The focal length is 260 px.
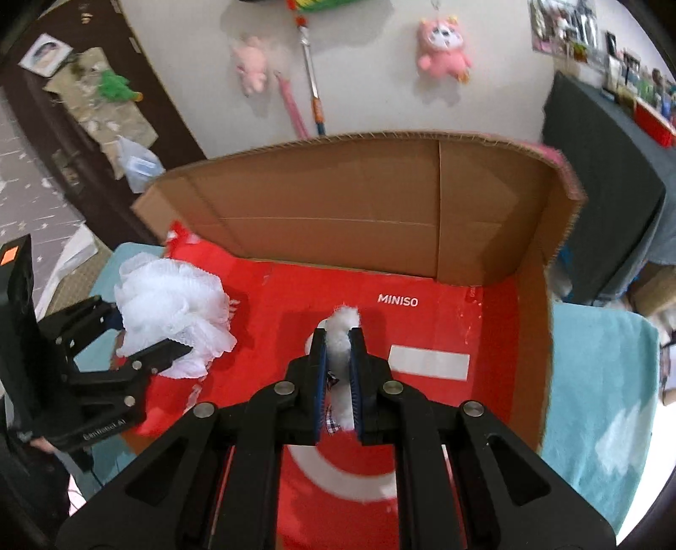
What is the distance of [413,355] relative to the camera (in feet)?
0.63

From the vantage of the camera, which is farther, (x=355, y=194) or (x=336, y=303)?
(x=336, y=303)

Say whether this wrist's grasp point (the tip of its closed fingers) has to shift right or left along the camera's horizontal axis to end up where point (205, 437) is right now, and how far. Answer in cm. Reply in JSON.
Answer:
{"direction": "left", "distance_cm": 3.4}

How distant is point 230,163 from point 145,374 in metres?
0.16

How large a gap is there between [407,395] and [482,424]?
0.02 metres

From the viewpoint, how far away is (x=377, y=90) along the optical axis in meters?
0.83

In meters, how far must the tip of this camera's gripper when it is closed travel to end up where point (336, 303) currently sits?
0.11

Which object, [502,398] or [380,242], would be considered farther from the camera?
[380,242]

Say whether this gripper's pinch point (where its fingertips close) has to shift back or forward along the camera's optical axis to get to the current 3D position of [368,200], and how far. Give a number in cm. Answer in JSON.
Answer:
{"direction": "forward", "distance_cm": 4.1}

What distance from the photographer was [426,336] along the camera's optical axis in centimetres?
19.7

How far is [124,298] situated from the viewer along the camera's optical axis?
0.488ft

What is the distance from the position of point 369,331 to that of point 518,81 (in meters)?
1.02

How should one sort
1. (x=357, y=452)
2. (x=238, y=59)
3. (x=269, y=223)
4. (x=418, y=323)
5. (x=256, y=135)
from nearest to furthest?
(x=357, y=452) → (x=418, y=323) → (x=269, y=223) → (x=238, y=59) → (x=256, y=135)

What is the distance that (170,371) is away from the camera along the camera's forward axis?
16.3 cm

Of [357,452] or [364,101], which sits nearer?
[357,452]

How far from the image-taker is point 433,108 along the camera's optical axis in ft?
2.69

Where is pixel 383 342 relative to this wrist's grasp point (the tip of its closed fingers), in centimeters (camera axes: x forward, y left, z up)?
(7.6, -3.8, -2.3)

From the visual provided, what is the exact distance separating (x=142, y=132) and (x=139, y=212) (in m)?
1.27

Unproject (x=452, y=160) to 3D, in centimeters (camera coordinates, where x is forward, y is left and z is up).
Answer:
(12.2, -6.3, 5.9)

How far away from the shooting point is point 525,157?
0.10m

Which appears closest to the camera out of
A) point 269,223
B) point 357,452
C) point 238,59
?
point 357,452

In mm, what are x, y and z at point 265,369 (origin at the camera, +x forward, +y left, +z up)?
(217, 63, -90)

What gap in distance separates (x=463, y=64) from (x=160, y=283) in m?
0.97

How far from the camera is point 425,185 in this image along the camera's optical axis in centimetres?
14.4

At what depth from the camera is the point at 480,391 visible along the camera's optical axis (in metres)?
0.16

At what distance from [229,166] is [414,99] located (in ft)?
3.09

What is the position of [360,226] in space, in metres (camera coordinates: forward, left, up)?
(0.195, -0.019, 0.033)
